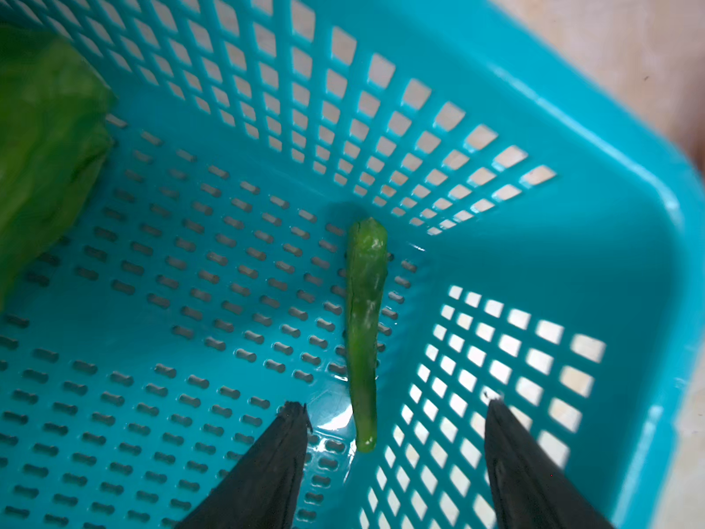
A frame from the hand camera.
The lateral correction needed for the teal basket seen at <298, 118> is to the left.
In the gripper's forward direction, the gap from the tips to the teal basket seen at <298, 118> measures 69 mm.
In the wrist view, the vertical jog that puts the tool tip in line with the teal basket seen at <298, 118> is 79 mm up.
